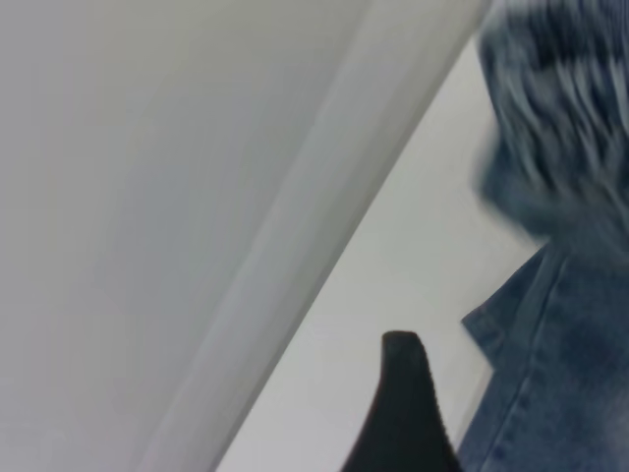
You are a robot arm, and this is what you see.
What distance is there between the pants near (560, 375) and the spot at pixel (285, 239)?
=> 0.22 m
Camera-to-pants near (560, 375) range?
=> 0.36 m
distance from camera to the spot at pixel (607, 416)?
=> 0.34 m
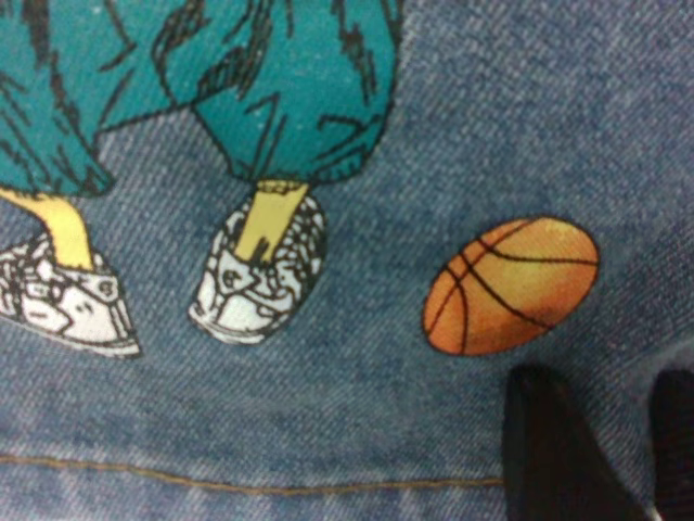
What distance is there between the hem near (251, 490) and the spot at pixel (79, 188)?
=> 0.06 m
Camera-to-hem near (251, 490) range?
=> 0.12 m
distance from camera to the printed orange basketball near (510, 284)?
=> 0.10 m
